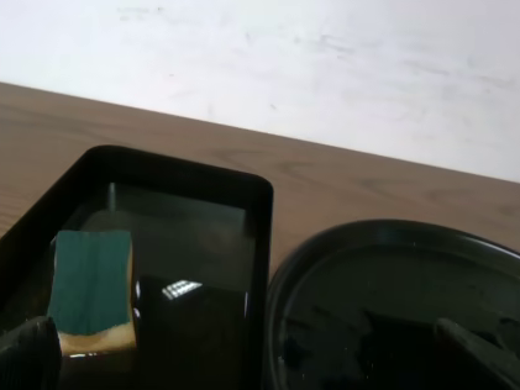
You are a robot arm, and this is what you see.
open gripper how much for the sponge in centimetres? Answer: About 4.8 centimetres.
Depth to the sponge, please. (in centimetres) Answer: About 26.7 centimetres.
